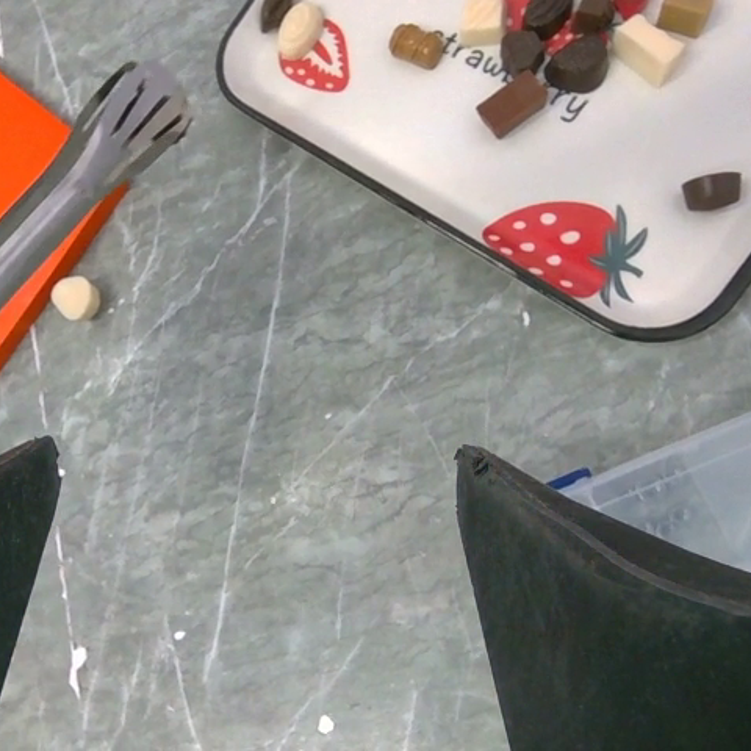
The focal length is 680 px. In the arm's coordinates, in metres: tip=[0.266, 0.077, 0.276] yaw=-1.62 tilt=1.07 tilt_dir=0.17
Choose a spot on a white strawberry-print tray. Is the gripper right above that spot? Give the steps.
White strawberry-print tray: pixel (681, 251)
Spot straight below the gripper: (439, 473)
Offset right in the picture: about 0.133 m
Offset up in the picture: about 0.117 m
Picture right, in the arm's axes = (cos(yaw), sin(yaw)) = (cos(-1.62), sin(-1.62)) = (-0.049, -0.999)
Picture up, in the arm's axes = (-sin(yaw), cos(yaw)) = (0.999, -0.049)
Move = offset right * picture right + offset up * picture up = 0.133 * (-0.049, -0.999) + 0.117 * (0.999, -0.049) = (0.110, -0.139) m
Goal = tip + move = (0.266, 0.077) + (0.110, -0.139) = (0.376, -0.062) m
Length of the move = sqrt(0.110^2 + (-0.139)^2) = 0.177 m
Lined up (within 0.02 m)? 0.177 >= 0.02, so no
